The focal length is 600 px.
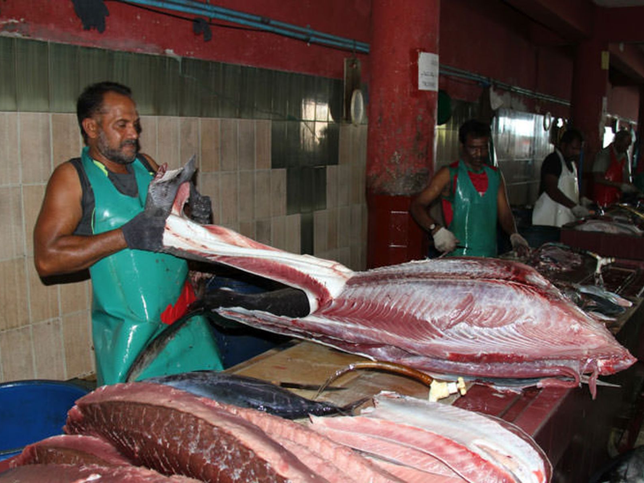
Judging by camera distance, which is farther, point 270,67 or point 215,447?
point 270,67

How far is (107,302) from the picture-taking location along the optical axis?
253cm

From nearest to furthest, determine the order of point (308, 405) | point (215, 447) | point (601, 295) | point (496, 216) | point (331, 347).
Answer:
point (215, 447) → point (308, 405) → point (331, 347) → point (601, 295) → point (496, 216)

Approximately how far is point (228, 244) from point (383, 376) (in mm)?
709

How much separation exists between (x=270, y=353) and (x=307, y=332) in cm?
35

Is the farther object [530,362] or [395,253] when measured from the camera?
[395,253]

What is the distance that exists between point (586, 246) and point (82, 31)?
164 inches

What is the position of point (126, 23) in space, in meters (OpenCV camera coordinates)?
(-1.27, -1.42, 3.86)

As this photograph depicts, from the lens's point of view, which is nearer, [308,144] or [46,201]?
[46,201]

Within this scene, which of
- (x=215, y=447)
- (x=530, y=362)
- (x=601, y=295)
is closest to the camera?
(x=215, y=447)

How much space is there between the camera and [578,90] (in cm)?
1214

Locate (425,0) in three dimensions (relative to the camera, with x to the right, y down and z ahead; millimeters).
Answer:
(955, -2233, 5514)

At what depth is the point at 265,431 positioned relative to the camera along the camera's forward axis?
1.27 meters

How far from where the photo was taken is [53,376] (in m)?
3.64

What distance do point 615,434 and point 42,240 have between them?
2922mm

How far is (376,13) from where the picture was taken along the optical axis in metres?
5.69

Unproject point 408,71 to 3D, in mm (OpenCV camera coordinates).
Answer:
(818, -1600, 5619)

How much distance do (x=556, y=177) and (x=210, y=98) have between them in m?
4.17

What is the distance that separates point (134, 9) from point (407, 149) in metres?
2.82

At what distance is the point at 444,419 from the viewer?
1538mm

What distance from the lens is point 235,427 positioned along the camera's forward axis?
116 centimetres

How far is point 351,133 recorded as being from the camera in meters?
6.49

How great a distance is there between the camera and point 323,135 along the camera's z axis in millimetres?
5996
